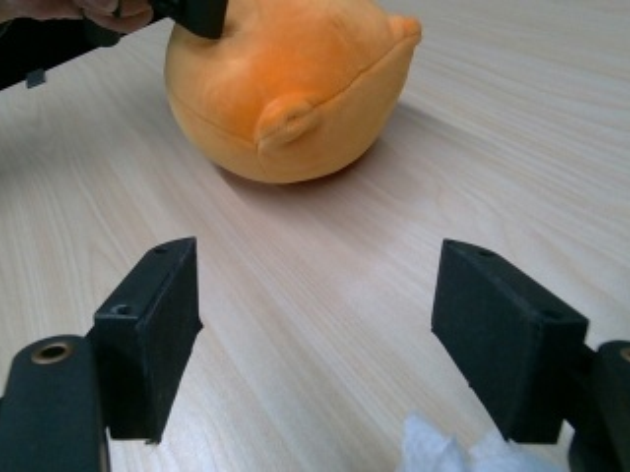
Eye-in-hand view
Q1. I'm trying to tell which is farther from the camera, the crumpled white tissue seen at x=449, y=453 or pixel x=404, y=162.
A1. Pixel x=404, y=162 is more distant.

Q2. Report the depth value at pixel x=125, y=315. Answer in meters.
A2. Approximately 0.064 m.

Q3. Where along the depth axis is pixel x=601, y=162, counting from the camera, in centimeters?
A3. It's roughly 24.1 cm from the lens.

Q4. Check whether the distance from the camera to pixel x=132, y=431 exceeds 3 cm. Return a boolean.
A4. True

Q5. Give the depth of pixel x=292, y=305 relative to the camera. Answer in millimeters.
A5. 205 mm from the camera.

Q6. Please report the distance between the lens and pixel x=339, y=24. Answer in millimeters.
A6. Roughly 204 mm from the viewpoint.

